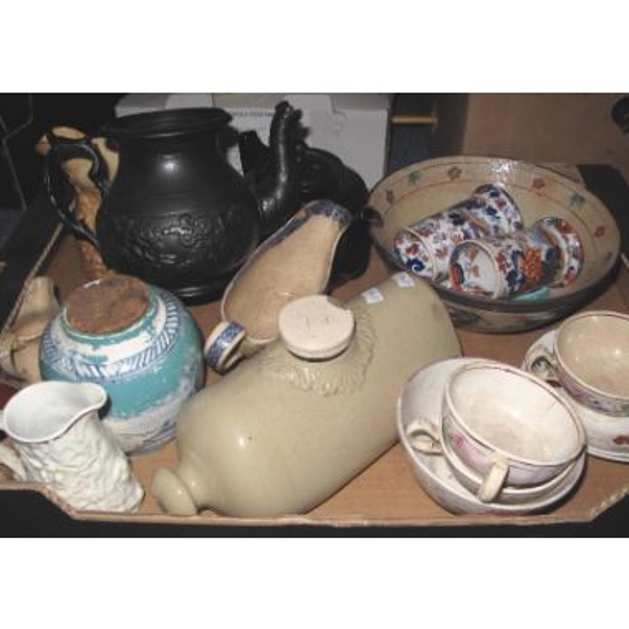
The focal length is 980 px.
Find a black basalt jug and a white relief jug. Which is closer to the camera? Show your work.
Black basalt jug: pixel (164, 201), depth ≈ 82.9 cm
White relief jug: pixel (60, 444), depth ≈ 70.0 cm
Comparison: 70.0 < 82.9
Closer: white relief jug
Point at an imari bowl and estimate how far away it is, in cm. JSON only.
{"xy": [533, 206], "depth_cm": 100.7}
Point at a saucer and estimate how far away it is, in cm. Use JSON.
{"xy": [439, 467], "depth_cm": 80.7}
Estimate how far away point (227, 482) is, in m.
0.72
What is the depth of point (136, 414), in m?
0.77
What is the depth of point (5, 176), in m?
1.26
